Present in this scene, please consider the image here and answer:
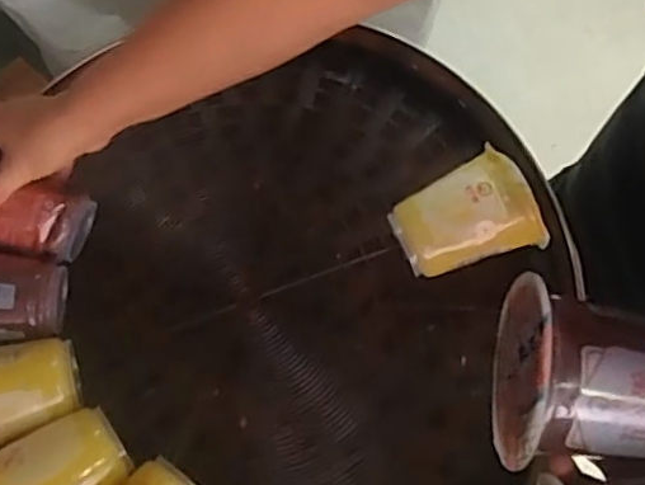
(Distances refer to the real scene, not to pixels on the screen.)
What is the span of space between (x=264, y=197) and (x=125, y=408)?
20.2 centimetres

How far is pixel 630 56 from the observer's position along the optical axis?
1.525 meters

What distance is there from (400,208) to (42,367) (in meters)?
0.292

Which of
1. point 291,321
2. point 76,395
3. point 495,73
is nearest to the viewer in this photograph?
point 76,395

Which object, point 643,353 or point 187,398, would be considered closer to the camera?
point 643,353

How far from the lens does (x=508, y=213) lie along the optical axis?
0.542 meters

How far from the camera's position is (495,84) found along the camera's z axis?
60.42 inches

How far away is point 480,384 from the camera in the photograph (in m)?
0.576

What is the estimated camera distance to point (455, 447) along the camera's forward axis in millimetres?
565

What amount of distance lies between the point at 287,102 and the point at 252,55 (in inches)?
8.35

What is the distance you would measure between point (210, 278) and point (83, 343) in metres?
0.112

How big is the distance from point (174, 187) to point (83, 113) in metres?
0.147

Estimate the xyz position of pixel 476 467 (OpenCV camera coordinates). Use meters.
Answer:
(0.111, 0.162, 0.560)

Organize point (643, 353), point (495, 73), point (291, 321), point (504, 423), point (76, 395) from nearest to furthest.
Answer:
1. point (643, 353)
2. point (504, 423)
3. point (76, 395)
4. point (291, 321)
5. point (495, 73)

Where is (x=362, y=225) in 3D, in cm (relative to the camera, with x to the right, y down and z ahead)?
(3.3, -1.5, 61.1)

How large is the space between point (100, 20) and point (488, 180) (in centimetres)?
45.4

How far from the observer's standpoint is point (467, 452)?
563 millimetres

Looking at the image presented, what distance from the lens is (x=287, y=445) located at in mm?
567

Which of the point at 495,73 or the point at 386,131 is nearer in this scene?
the point at 386,131

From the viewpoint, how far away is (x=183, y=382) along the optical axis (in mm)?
577

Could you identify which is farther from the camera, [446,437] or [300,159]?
[300,159]

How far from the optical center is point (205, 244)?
599 millimetres

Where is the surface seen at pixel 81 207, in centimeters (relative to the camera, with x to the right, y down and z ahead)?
(-19.1, -2.8, 56.3)
